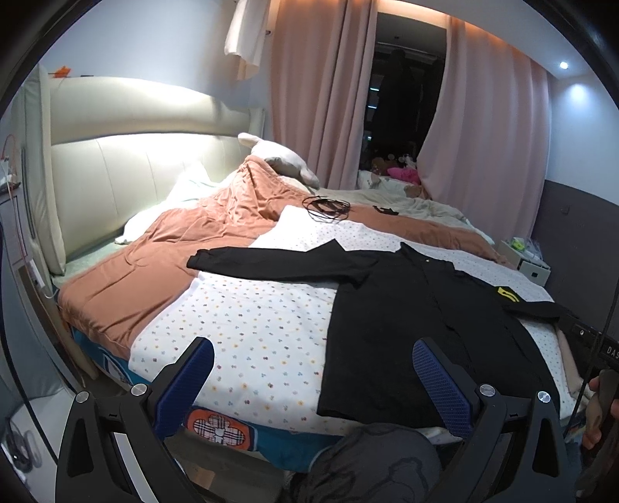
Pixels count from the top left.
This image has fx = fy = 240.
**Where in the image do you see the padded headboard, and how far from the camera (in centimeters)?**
column 127, row 170, 63.5 cm

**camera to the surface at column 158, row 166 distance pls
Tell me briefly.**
The surface at column 158, row 166 sits about 78.8 cm away.

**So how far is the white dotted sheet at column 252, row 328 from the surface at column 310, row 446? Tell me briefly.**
I get 25.1 cm.

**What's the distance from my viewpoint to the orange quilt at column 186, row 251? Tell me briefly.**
The camera is 65.9 cm from the orange quilt at column 186, row 251.

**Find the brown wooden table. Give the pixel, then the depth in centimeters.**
This image doesn't seem to have a brown wooden table in it.

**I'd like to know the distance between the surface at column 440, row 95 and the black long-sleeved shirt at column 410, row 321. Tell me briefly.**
Estimated: 173.9 cm.

